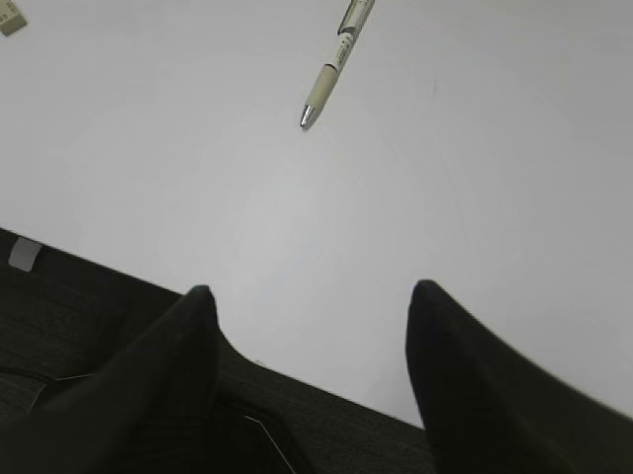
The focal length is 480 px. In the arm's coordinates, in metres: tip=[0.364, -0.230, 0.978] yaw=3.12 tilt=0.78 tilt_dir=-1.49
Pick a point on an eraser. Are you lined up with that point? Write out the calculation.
Eraser: pixel (12, 20)
Going straight down, the gripper lands at: (341, 364)
Gap right in the image ≈ -0.258 m
Gap up in the image ≈ 0.274 m
Image right, in the arm's axes = (cos(yaw), sin(yaw)) = (cos(3.12), sin(3.12)) = (-1.000, 0.022)
Image up, in the arm's axes = (-sin(yaw), cos(yaw)) = (-0.022, -1.000)
Move = gap right · image right + gap up · image up = -0.258 · (-1.000, 0.022) + 0.274 · (-0.022, -1.000) = (0.252, -0.280) m
New position = tip + move = (0.364, -0.230) + (0.252, -0.280) = (0.616, -0.510) m
Distance to move = √(0.252² + (-0.280)²) = 0.377 m
Lined up (within 0.02 m)? 0.377 ≥ 0.02, so no
